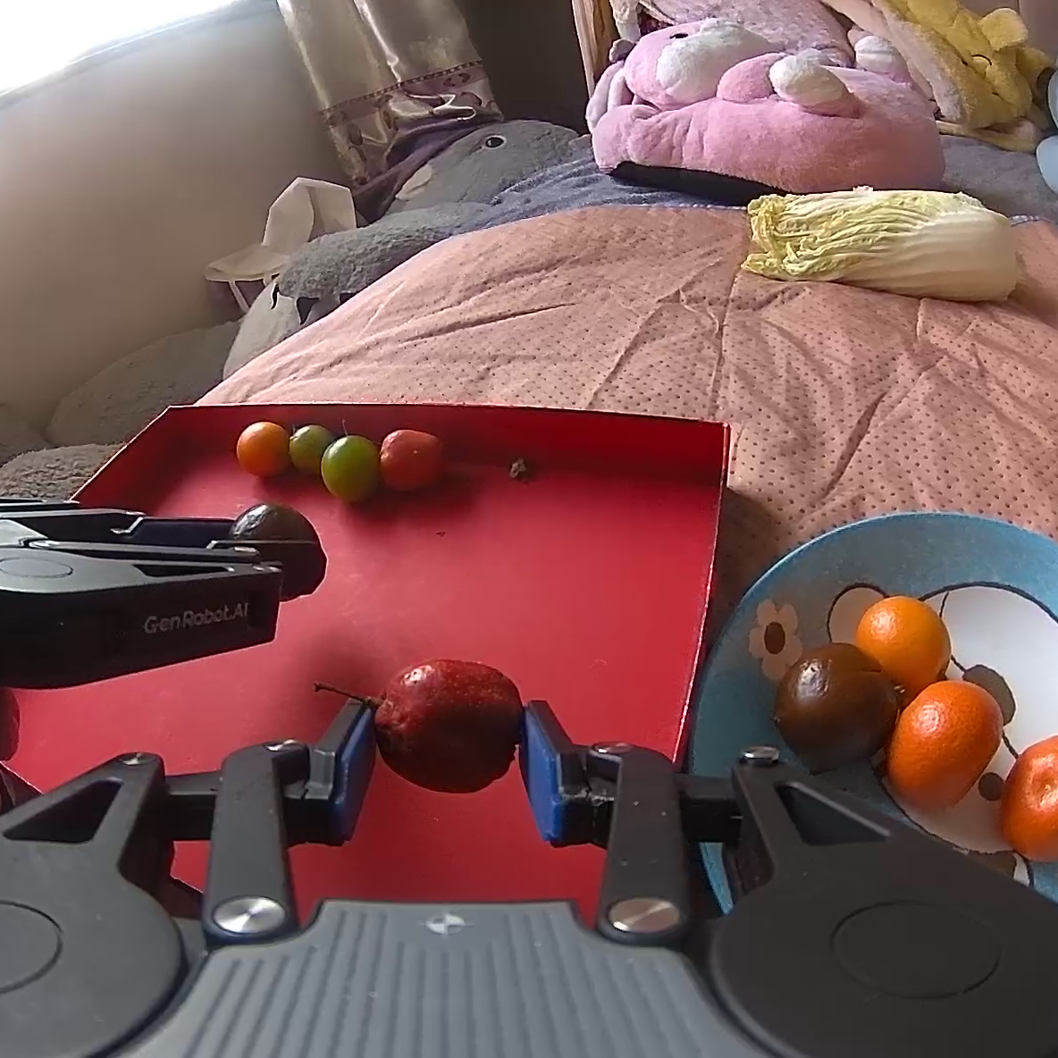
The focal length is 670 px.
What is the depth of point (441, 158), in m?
1.201
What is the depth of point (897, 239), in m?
0.330
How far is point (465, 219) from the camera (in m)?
0.932
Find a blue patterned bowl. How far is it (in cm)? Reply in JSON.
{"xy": [736, 680], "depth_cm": 19.8}
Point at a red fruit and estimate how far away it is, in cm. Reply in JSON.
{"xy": [448, 725], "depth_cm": 12.7}
